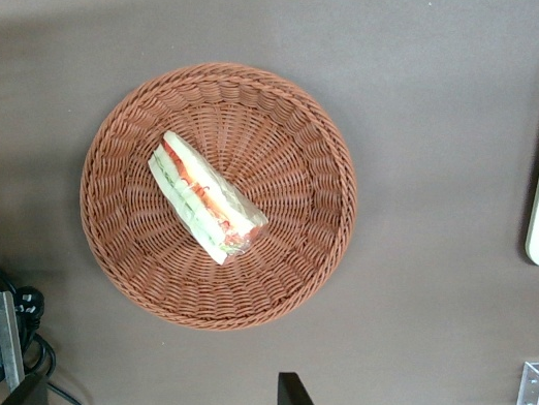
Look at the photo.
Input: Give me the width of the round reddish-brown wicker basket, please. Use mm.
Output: around 290 mm
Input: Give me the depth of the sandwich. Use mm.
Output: around 399 mm
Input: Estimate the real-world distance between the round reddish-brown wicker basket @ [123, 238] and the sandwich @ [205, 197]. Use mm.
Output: around 121 mm
